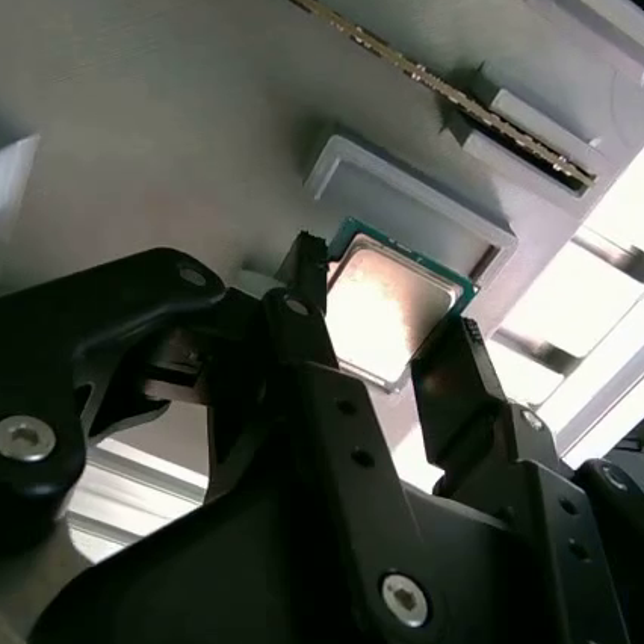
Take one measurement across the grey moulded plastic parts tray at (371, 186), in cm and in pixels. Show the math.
Actual size ≈ 5.7 cm
Opposite edges: (318, 157), (502, 264)
Size in the image = sqrt((502 - 318)^2 + (264 - 157)^2) = 213 px
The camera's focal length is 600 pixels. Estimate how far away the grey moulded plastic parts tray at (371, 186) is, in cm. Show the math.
Depth = focal length * actual size / size in the image = 600 * 5.7 / 213 = 16.1 cm
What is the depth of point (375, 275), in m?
0.14
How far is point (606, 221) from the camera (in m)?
0.18
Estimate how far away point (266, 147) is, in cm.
15.8
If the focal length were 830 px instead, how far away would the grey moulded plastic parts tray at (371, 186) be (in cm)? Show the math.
Depth = focal length * actual size / size in the image = 830 * 5.7 / 213 = 22.2 cm
